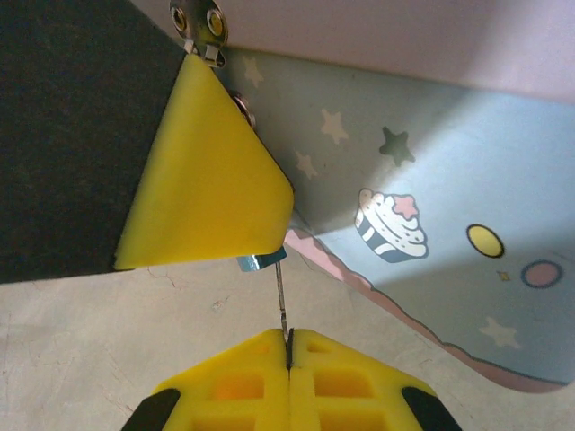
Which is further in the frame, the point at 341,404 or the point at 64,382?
the point at 64,382

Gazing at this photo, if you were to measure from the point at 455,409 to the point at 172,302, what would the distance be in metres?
0.15

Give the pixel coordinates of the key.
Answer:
[281,301]

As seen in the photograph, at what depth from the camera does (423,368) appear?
0.418ft

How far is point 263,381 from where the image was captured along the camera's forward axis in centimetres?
6.8

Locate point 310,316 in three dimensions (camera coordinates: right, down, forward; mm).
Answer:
(12, 45, 158)

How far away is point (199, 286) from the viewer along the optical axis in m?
0.20

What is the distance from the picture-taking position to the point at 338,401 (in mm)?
60

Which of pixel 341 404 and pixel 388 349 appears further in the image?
pixel 388 349

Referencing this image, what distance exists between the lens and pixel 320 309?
0.16 meters

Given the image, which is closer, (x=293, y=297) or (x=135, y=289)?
(x=293, y=297)

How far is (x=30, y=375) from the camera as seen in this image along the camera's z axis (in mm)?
237

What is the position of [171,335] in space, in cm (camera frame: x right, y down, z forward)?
(-6.1, 6.5, 19.2)

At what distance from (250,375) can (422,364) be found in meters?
0.08

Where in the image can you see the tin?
(430,179)

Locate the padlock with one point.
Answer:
(259, 261)

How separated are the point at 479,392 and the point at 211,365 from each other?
0.10 metres

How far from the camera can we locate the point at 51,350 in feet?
0.78

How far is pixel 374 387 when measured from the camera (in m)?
0.06
